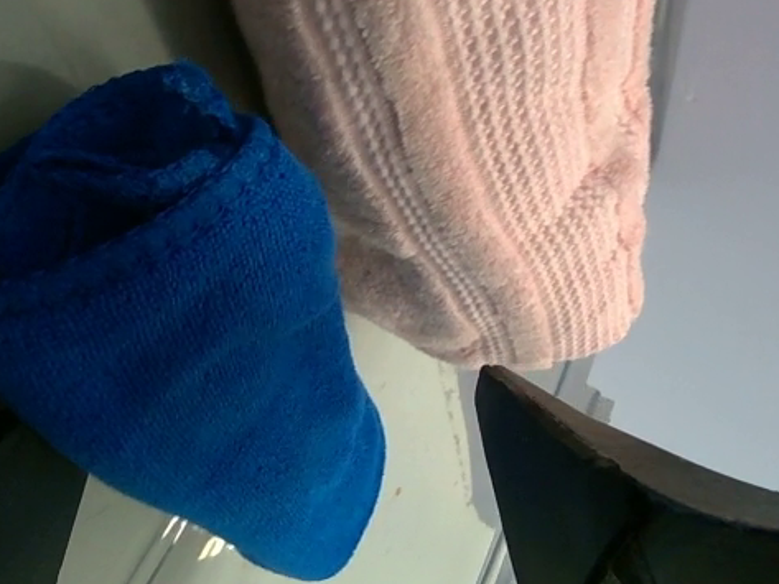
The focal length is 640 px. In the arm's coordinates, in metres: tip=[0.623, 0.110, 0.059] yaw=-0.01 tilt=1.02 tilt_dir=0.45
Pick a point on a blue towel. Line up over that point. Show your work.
Blue towel: at (129, 273)
Going straight down, the gripper lands at: (163, 322)
Error right in the picture ~ -0.047 m
Error up in the picture ~ 0.048 m
Picture right, in the arm's axes = (cos(yaw), sin(yaw)) = (cos(-0.01), sin(-0.01)) = (1.000, -0.010)
Picture up, in the arm's axes = (-sin(yaw), cos(yaw)) = (0.010, 1.000)
Move = error right * picture right + error up * picture up = -0.047 * (1.000, -0.010) + 0.048 * (0.010, 1.000) = (-0.047, 0.048) m
Target = tip + move = (0.623, 0.110) + (-0.047, 0.048) = (0.576, 0.158) m
Length of the move = sqrt((-0.047)**2 + 0.048**2) = 0.067 m
Lined up before the move (within 0.02 m)? 0.067 >= 0.02, so no
